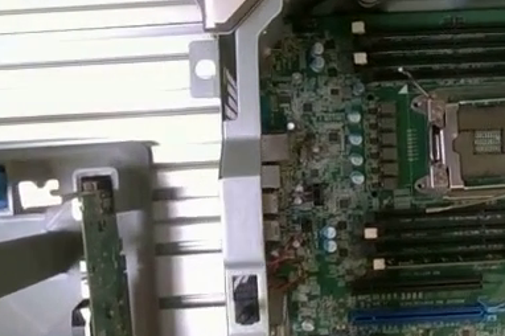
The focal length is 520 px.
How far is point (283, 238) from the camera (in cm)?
35.4
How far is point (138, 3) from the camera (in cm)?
37.5
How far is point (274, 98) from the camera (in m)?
0.354
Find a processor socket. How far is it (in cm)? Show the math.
Position in the image: (491, 146)
Opposite edges: (484, 97), (487, 196)
Size in the image = sqrt((487 - 484)**2 + (196 - 97)**2) = 99 px
Actual size ~ 6.7 cm
Distance from the camera = focal length * actual size / size in the image = 520 * 6.7 / 99 = 35.2 cm
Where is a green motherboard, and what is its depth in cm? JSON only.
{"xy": [479, 209], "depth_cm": 35.3}
